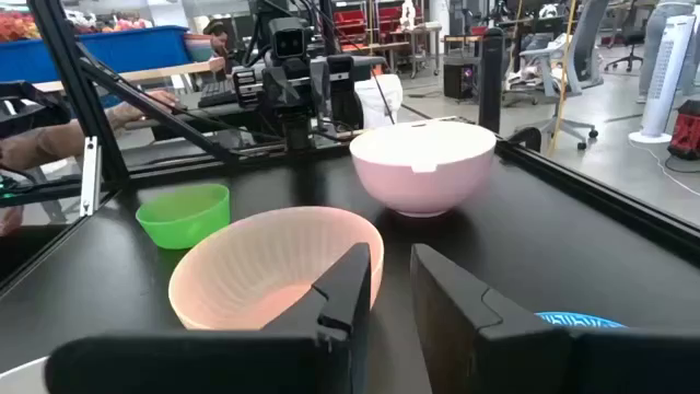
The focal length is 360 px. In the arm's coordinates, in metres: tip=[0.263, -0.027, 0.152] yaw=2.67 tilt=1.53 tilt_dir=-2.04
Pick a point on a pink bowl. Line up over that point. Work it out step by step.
Pink bowl: at (273, 268)
Spot straight below the gripper: below the picture
Gap right in the picture ≈ -0.105 m
Gap up in the picture ≈ 0.218 m
Picture right, in the arm's axes = (cos(yaw), sin(yaw)) = (cos(2.67), sin(2.67)) = (-0.891, 0.454)
Picture up, in the arm's axes = (-sin(yaw), cos(yaw)) = (-0.454, -0.891)
Move = gap right * picture right + gap up * picture up = -0.105 * (-0.891, 0.454) + 0.218 * (-0.454, -0.891) = (-0.005, -0.242) m
Goal = tip + move = (0.263, -0.027) + (-0.005, -0.242) = (0.258, -0.269) m
Distance to move = sqrt((-0.005)^2 + (-0.242)^2) = 0.242 m
Lined up before the move (within 0.02 m)? 0.242 >= 0.02, so no
